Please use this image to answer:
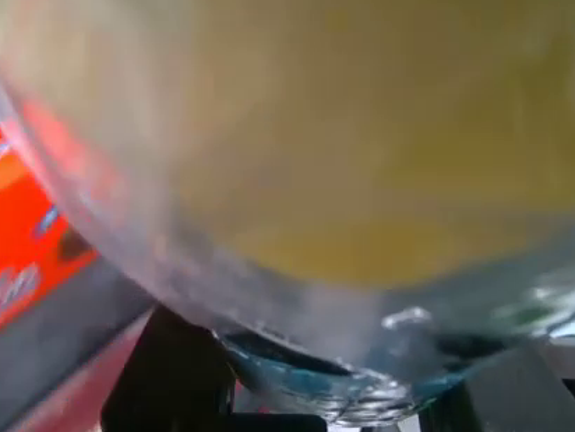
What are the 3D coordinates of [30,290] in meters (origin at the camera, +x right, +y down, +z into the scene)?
(-0.140, 0.040, 0.250)

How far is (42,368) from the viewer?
257 millimetres

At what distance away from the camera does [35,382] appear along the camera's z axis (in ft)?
0.83

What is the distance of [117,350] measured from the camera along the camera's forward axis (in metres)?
0.27

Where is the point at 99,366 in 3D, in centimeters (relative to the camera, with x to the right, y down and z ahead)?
(-10.9, 8.7, 26.5)

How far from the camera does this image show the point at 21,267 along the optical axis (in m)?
0.24

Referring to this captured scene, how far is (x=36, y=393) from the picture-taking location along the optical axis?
250 mm

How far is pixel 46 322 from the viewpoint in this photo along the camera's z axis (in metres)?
0.27

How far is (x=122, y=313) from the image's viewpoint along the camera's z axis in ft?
0.93

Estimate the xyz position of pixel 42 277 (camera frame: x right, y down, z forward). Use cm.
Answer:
(-13.7, 3.4, 25.6)

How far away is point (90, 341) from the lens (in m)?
0.27

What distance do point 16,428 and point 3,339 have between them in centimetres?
5.0

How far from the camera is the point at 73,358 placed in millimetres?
264
